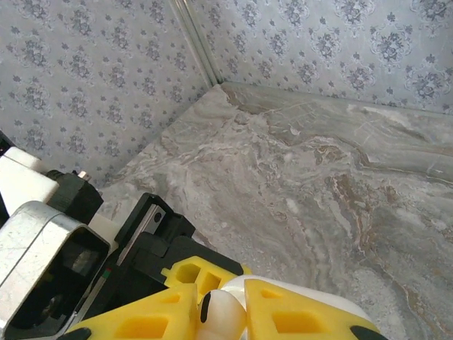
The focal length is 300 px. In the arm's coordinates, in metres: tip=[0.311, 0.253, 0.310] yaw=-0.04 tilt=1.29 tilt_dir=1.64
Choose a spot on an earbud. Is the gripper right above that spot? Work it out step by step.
Earbud: at (221, 320)
Where the gripper would land: (220, 296)
Offset right in the picture ≈ 0.000 m
Offset up in the picture ≈ -0.008 m
Picture right, in the arm's axes = (cos(yaw), sin(yaw)) = (cos(-0.04), sin(-0.04)) = (0.999, -0.040)
Picture up, in the arm's axes = (-sin(yaw), cos(yaw)) = (0.040, 0.999)
Move = offset right × picture right + offset up × picture up = 0.000 × (0.999, -0.040) + (-0.008) × (0.040, 0.999) = (0.000, -0.008) m
Goal = tip + move = (0.311, 0.253) + (0.000, -0.008) = (0.311, 0.245) m
Length of the move = √(0.000² + (-0.008)²) = 0.008 m
Lined up (within 0.02 m)? 0.008 < 0.02, so yes
